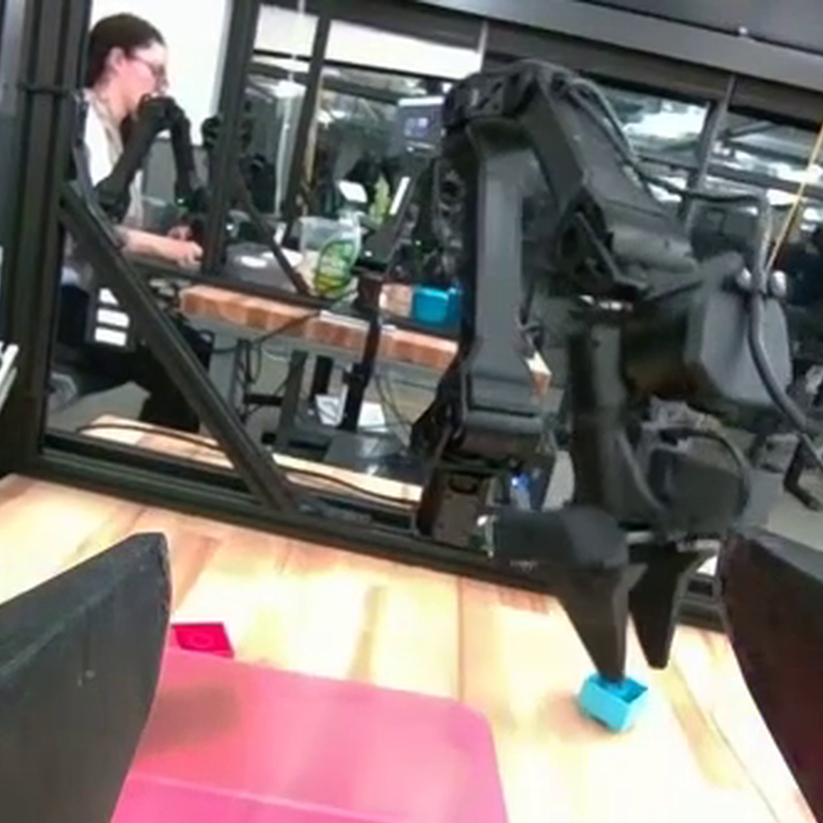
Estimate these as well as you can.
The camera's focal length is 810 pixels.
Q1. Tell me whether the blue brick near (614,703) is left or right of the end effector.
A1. right

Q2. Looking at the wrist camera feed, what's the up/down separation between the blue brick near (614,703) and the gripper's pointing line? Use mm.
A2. 265mm down

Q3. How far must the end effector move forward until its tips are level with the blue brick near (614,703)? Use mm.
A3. about 301mm

